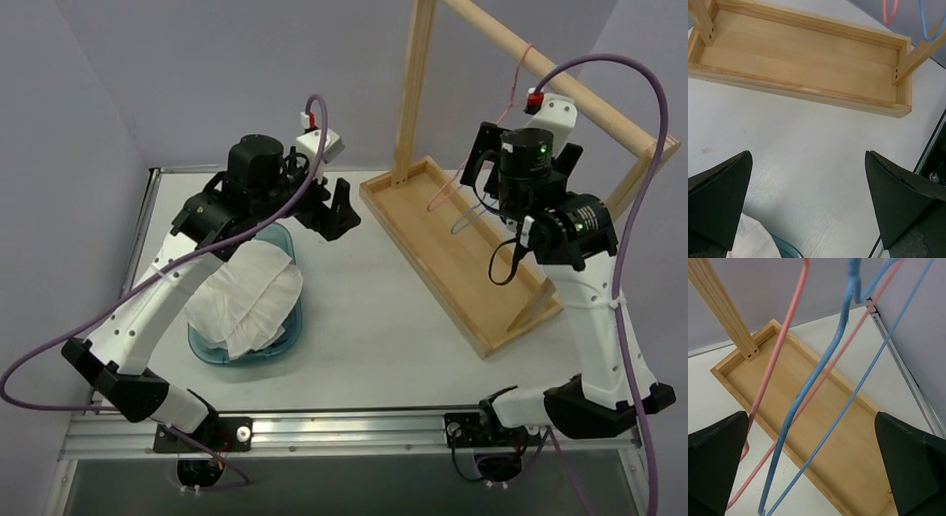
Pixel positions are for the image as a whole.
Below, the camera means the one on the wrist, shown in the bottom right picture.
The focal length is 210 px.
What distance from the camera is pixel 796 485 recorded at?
1.665ft

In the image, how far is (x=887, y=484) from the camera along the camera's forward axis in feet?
1.638

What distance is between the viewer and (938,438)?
0.308 ft

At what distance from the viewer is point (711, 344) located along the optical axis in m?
0.665

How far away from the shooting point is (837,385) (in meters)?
0.580

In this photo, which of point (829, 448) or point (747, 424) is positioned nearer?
point (747, 424)

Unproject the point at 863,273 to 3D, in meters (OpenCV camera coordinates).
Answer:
(0.134, -0.327, 0.607)

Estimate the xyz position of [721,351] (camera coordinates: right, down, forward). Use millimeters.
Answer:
(-298, -110, 650)

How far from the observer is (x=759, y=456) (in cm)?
53.4

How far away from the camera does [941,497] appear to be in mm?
72

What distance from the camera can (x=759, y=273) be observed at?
50.0 cm

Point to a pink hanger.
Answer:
(774, 355)

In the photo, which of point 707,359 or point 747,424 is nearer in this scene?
point 747,424

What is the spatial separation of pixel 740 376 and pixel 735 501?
0.322m

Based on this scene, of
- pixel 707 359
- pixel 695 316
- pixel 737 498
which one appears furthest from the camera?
pixel 707 359

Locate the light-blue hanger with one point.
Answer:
[812,377]

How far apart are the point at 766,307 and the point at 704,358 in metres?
0.252

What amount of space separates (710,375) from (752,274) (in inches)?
12.26

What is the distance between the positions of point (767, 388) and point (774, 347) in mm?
129
